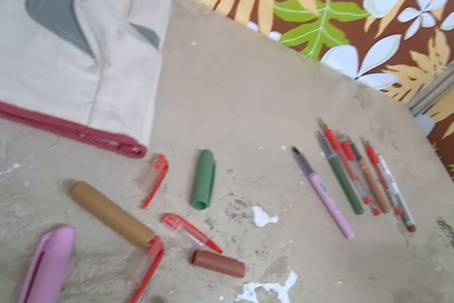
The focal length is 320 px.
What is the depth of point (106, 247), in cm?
21.3
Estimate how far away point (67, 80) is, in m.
0.252
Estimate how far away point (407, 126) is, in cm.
71.0
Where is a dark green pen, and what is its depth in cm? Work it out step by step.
Position in the image: (333, 158)
Edges: (320, 133), (361, 213)
Span in pixels = sqrt((361 - 320)**2 + (213 - 133)**2) = 90 px
Actual span ~ 11.9 cm
Depth = focal length * actual span / span in pixels = 320 * 11.9 / 90 = 42.3 cm
